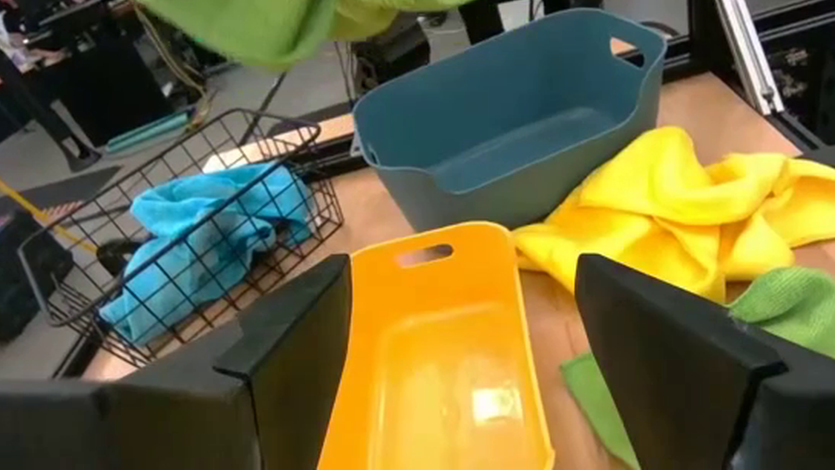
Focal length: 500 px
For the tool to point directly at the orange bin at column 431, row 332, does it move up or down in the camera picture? Down.
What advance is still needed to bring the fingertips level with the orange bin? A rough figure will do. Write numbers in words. Ten inches.
